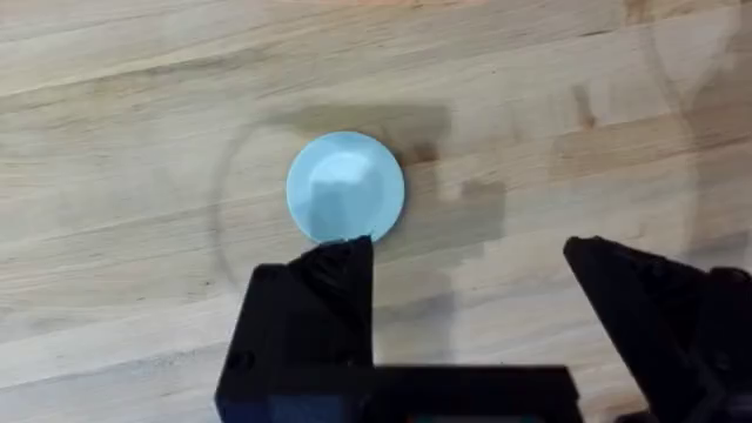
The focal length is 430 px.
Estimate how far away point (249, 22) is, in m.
0.402
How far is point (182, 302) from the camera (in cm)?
43.1
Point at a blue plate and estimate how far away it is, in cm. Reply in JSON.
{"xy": [346, 181], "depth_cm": 42.1}
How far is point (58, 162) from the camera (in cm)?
40.8
